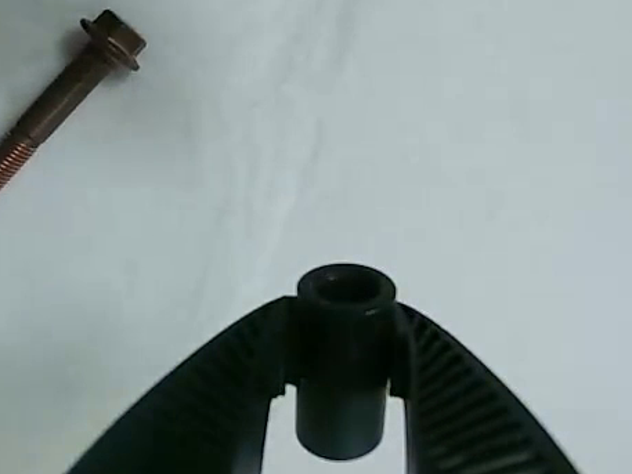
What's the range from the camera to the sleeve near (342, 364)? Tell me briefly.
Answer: The distance from the camera to the sleeve near (342, 364) is 12.6 cm.
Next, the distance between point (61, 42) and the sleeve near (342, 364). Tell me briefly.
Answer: As the crow flies, point (61, 42) to the sleeve near (342, 364) is 13.5 cm.
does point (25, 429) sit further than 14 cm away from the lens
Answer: Yes.
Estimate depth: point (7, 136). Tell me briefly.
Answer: From where the picture was taken, point (7, 136) is about 19.2 cm away.
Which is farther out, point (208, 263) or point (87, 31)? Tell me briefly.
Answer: Comparing point (87, 31) and point (208, 263), the more distant object is point (208, 263).
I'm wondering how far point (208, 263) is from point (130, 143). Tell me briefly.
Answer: The direct distance between point (130, 143) and point (208, 263) works out to 4.5 cm.
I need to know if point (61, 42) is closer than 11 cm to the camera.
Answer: No.
